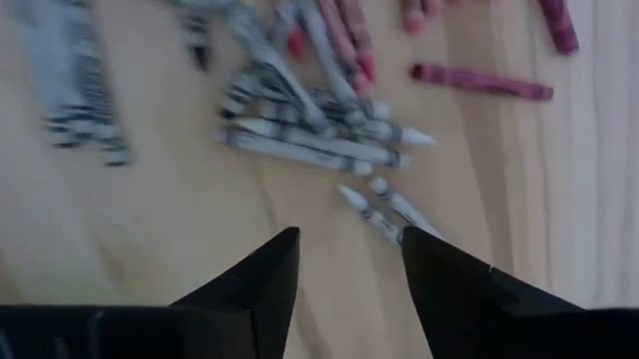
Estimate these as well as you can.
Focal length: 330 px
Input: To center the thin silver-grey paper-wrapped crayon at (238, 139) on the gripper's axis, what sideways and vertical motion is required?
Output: Left 5.3 cm, up 1.9 cm.
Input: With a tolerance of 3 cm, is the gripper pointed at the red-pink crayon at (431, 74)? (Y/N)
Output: N.
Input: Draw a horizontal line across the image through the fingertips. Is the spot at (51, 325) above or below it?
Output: Below.
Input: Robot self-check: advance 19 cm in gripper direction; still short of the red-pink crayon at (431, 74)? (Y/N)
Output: N.
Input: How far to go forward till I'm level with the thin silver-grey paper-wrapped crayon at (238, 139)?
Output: 6.3 cm.
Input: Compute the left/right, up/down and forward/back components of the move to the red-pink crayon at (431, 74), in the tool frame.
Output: Right 4.5 cm, up 4.9 cm, forward 7.8 cm.
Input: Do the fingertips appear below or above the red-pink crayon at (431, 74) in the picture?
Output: Below.
